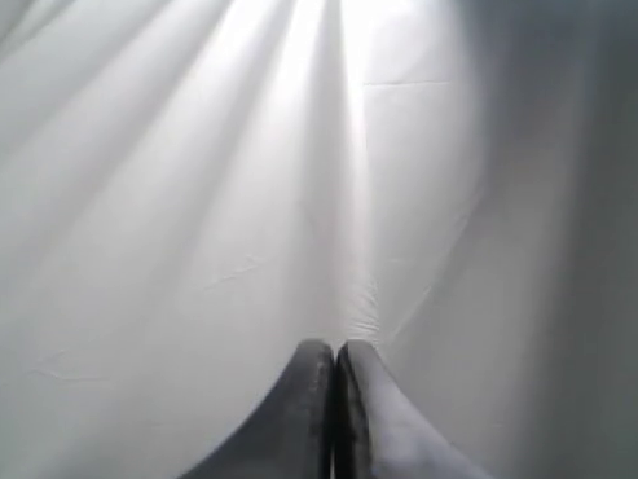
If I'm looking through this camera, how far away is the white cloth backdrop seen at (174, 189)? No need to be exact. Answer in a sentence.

Measured from the camera, the white cloth backdrop seen at (174, 189) is 0.94 meters away.

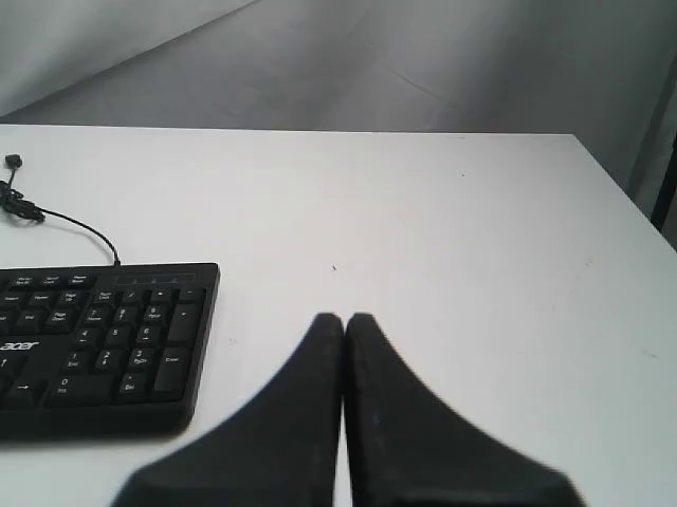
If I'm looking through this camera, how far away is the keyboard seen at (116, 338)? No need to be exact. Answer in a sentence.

Measured from the camera, the keyboard seen at (116, 338) is 0.33 meters away.

